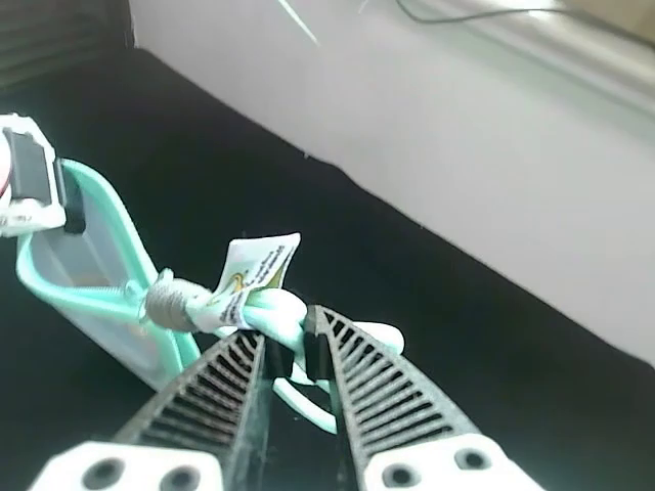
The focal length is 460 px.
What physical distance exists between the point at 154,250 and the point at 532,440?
451mm

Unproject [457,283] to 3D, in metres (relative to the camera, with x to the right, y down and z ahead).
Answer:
(0.147, 0.048, 0.580)

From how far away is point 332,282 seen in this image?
544mm

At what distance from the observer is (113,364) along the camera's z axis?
431 millimetres

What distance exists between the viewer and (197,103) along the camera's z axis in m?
0.774

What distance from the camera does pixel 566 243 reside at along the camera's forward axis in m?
0.506

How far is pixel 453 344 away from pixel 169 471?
47.3 cm

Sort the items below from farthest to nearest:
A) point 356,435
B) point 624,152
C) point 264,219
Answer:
point 264,219 → point 624,152 → point 356,435

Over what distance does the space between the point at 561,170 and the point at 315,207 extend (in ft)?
1.020

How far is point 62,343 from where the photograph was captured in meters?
0.438

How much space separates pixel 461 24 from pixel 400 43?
7.7 cm

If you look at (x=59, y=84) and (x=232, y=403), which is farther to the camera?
(x=59, y=84)

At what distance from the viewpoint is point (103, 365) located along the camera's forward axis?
43.0 centimetres

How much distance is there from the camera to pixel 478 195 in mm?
547

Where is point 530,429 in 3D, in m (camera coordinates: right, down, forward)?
(0.187, 0.181, 0.456)

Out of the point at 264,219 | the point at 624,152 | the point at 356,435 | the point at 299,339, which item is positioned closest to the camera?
the point at 356,435

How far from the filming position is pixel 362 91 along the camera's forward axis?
1.927 feet

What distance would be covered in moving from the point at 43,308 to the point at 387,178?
42.6 centimetres

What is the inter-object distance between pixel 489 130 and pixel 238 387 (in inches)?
18.45

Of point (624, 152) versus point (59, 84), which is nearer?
point (624, 152)

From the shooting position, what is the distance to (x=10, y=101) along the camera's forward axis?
0.696 m

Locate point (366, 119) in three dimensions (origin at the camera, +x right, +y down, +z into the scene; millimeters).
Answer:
(34, -166, 604)

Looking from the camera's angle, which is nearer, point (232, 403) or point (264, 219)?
point (232, 403)
